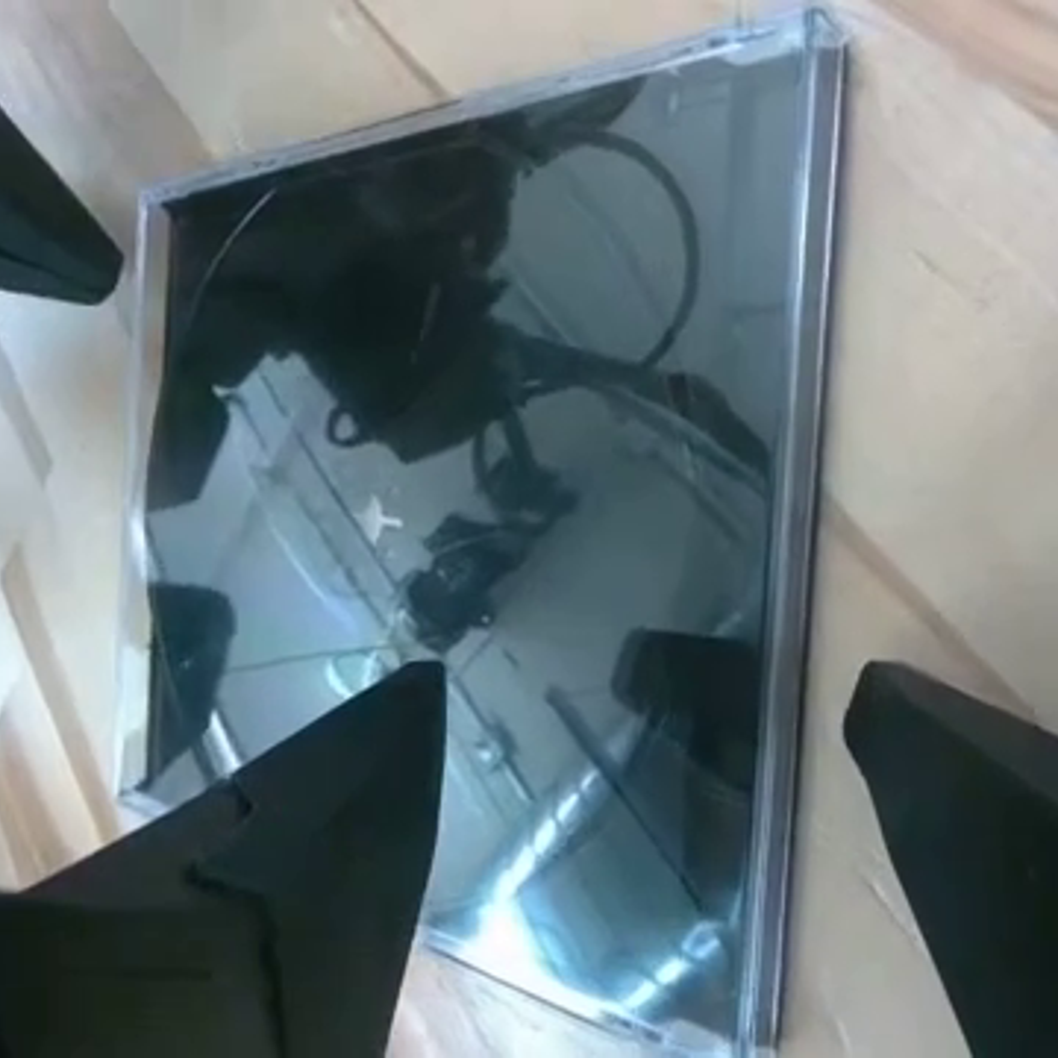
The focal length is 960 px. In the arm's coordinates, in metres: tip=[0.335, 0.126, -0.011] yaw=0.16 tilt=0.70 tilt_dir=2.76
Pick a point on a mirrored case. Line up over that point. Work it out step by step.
Mirrored case: pixel (483, 321)
Going straight down, the gripper lands at: (730, 680)
Gap right in the image ≈ -0.042 m
Gap up in the image ≈ 0.051 m
Image right, in the arm's axes = (cos(yaw), sin(yaw)) = (cos(0.16), sin(0.16)) = (0.987, 0.159)
Image up, in the arm's axes = (-sin(yaw), cos(yaw)) = (-0.159, 0.987)
Move = gap right × image right + gap up × image up = -0.042 × (0.987, 0.159) + 0.051 × (-0.159, 0.987) = (-0.050, 0.044) m
New position = tip + move = (0.335, 0.126) + (-0.050, 0.044) = (0.285, 0.170) m
Length of the move = √((-0.050)² + 0.044²) = 0.067 m
Lined up to begin with (within 0.02 m)? 0.067 ≥ 0.02, so no
